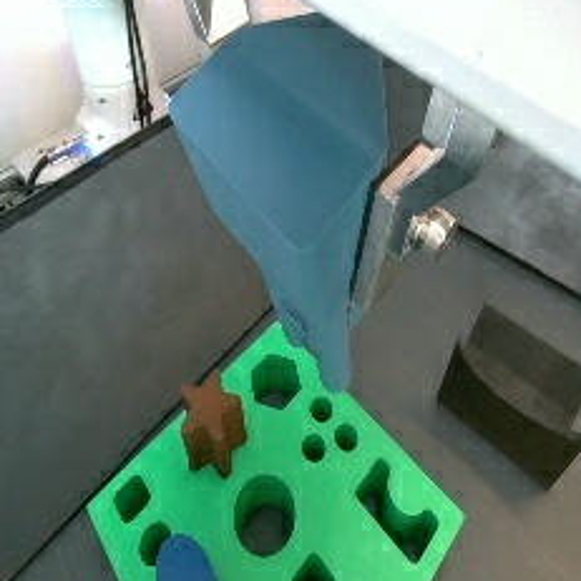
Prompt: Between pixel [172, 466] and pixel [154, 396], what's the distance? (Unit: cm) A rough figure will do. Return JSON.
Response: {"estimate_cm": 9}

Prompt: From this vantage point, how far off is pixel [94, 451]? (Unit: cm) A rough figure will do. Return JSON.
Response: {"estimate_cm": 39}

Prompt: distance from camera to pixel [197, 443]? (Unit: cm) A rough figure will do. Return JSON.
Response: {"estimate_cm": 33}

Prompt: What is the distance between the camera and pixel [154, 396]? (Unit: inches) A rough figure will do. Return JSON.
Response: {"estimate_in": 17}

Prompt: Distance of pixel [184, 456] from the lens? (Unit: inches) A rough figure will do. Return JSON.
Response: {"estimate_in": 14}

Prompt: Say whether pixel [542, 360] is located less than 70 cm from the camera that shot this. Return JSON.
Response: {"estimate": true}

